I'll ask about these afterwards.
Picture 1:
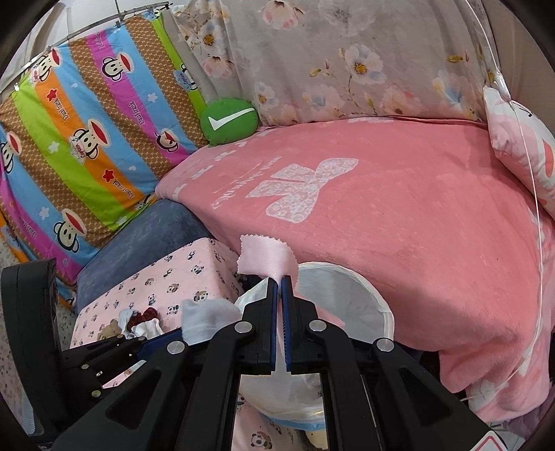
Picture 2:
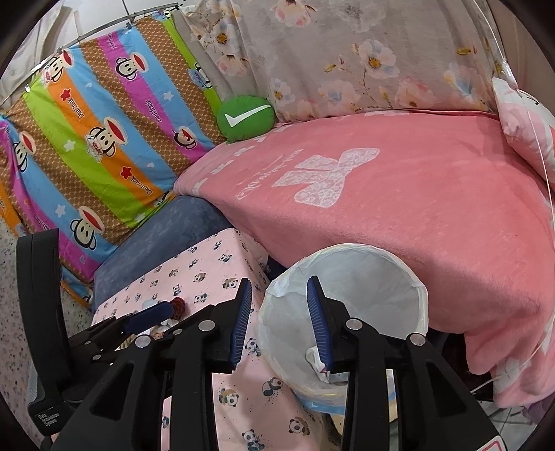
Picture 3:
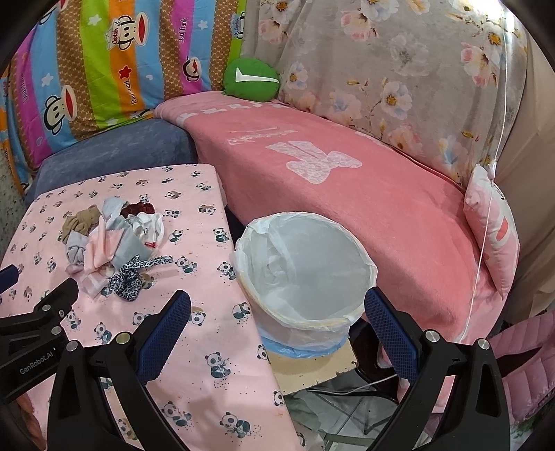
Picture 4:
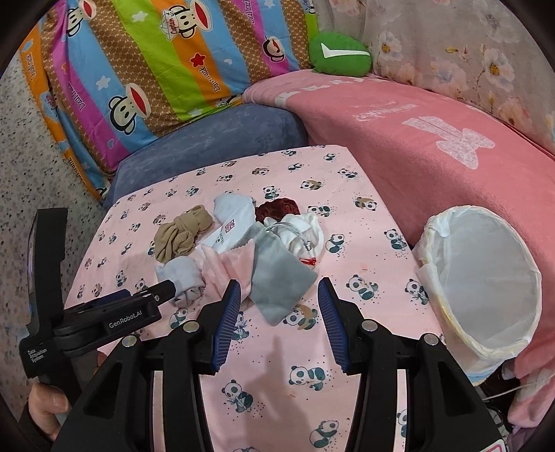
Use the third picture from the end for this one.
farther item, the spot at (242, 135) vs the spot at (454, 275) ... The spot at (242, 135)
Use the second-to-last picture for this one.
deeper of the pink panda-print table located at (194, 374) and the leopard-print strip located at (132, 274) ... The leopard-print strip
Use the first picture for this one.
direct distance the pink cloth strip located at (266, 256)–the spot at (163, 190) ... 105.6 cm
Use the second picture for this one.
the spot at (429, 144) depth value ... 42.0 cm
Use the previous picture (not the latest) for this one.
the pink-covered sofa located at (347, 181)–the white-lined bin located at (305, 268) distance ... 24.5 cm
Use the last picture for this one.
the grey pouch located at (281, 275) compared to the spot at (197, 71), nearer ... The grey pouch located at (281, 275)
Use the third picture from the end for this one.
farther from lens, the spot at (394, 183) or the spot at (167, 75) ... The spot at (167, 75)
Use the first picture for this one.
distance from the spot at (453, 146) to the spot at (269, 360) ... 64.3 cm
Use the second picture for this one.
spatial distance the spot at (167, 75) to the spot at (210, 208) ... 83.4 cm
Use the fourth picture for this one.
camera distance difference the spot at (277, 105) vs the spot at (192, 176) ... 25.1 cm
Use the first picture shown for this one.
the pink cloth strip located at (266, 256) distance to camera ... 13.2 cm
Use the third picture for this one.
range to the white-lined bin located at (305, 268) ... 51.5 cm
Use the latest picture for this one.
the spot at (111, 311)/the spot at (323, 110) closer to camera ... The spot at (111, 311)
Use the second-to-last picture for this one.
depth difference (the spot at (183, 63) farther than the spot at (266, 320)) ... 48.2 cm
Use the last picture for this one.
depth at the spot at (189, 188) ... 43.1 cm
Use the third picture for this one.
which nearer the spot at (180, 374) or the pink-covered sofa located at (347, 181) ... The spot at (180, 374)
